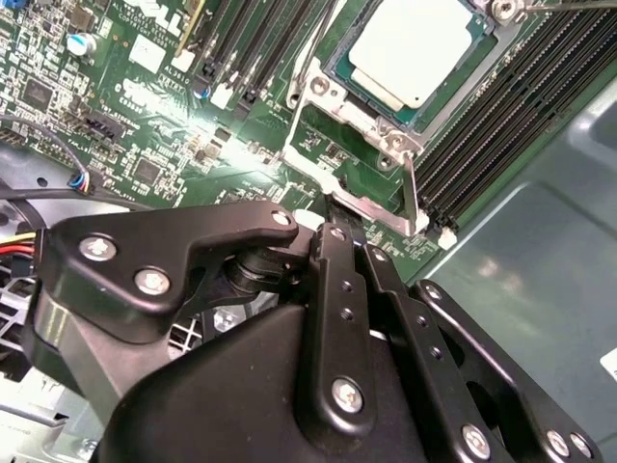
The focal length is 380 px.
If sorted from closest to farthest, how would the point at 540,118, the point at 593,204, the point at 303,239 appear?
the point at 303,239 → the point at 593,204 → the point at 540,118

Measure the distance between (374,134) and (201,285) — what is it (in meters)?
0.120

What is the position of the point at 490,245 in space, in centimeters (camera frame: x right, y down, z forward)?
(9.6, 0.9, 19.8)

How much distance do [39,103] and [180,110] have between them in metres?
0.067

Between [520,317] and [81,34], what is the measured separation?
226 mm

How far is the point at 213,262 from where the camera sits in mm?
101

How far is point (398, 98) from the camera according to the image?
0.573 feet

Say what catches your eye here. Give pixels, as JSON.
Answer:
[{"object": "cpu cover", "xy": [376, 210]}]

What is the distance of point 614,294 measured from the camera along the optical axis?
0.443ft

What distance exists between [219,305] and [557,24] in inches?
7.28

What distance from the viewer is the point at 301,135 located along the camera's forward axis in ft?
0.626

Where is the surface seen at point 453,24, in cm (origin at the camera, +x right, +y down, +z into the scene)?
(6.2, -8.7, 16.1)

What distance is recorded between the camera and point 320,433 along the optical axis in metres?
0.060

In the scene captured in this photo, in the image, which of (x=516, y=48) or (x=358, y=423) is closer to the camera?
(x=358, y=423)

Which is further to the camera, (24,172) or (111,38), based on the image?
(24,172)

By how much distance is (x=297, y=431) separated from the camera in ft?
0.203

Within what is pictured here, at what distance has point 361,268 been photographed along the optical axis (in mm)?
126

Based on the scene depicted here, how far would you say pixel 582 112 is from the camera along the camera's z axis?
187 mm
